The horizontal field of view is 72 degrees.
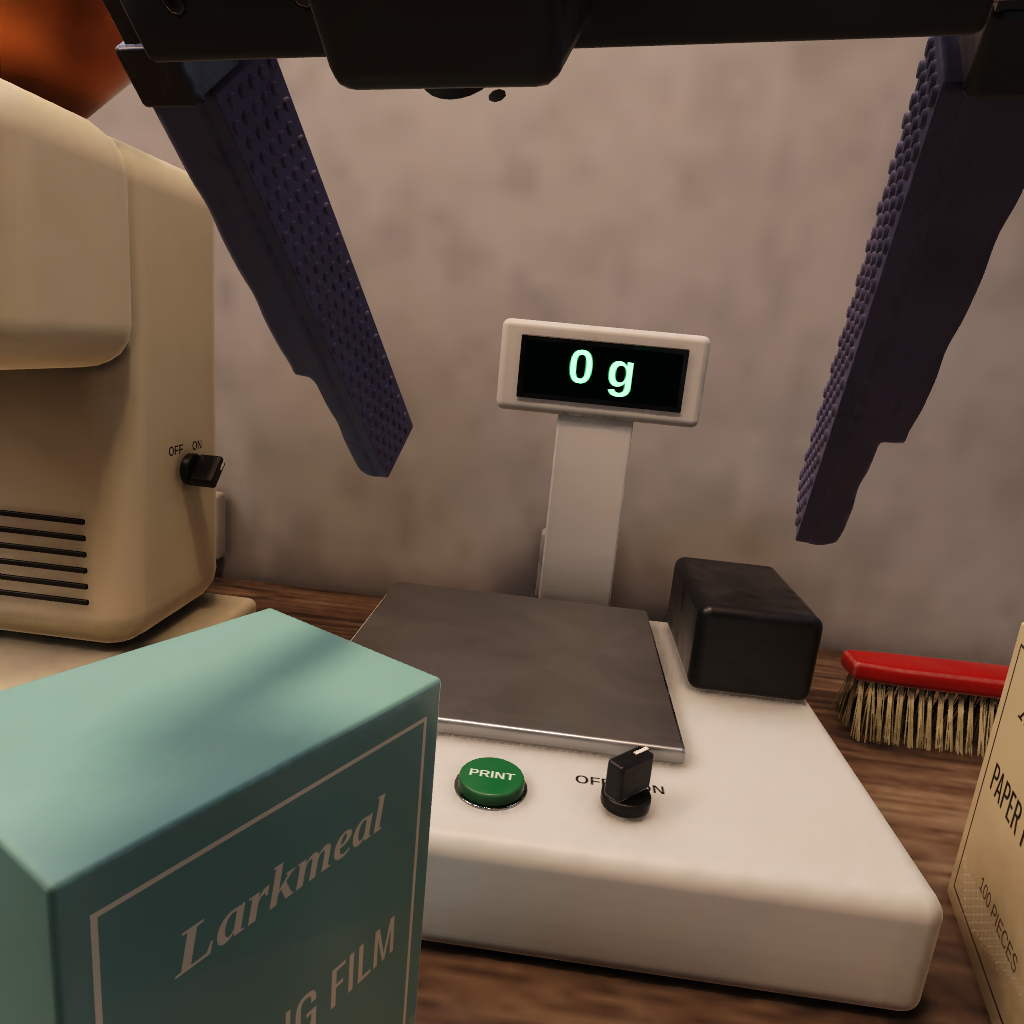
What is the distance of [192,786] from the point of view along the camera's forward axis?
0.154m

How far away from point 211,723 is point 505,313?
21.77 inches

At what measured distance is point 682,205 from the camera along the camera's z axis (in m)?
0.636

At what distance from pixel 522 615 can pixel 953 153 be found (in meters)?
0.456

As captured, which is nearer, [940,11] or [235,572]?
[940,11]

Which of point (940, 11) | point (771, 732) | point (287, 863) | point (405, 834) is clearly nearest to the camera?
point (940, 11)

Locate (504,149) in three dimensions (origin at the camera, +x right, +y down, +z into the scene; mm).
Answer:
(-7, -329, 638)

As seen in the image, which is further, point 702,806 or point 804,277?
point 804,277

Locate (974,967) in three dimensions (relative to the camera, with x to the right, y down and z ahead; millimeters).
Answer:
(221, 217, 336)

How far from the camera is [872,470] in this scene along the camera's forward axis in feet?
2.210

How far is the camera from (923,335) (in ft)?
0.440

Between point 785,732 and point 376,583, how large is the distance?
0.447 meters

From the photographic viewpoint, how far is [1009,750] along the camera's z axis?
33.9 centimetres

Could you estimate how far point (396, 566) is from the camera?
2.416ft

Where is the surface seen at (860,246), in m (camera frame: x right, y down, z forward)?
(0.312, -0.238, 0.631)

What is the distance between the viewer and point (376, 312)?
0.680 m

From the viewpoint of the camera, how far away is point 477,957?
1.045 ft

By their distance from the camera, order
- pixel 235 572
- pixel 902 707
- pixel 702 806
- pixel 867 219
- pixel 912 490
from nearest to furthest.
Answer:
pixel 702 806
pixel 902 707
pixel 867 219
pixel 912 490
pixel 235 572

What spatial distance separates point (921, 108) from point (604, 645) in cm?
41.7

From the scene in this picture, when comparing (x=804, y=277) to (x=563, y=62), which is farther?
(x=804, y=277)

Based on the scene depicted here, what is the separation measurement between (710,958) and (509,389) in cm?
39.0

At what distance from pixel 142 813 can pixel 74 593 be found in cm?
43.5

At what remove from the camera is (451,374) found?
68.7cm
